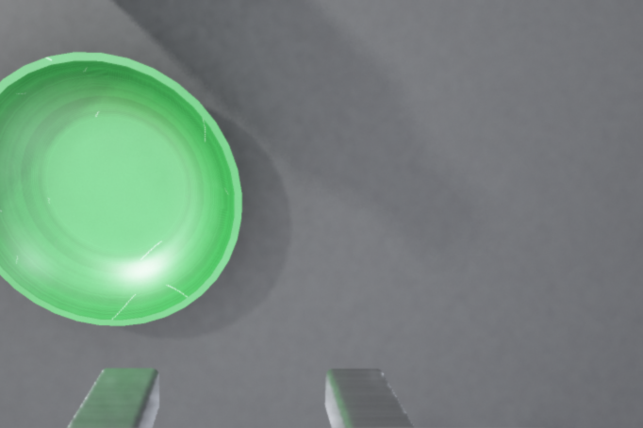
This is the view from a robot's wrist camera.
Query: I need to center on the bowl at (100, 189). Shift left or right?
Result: left
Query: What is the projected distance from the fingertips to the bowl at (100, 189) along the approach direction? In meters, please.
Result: roughly 0.124m
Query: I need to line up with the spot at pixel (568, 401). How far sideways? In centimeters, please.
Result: right: 17.0cm
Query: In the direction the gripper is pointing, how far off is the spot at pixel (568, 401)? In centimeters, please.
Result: roughly 13.6cm
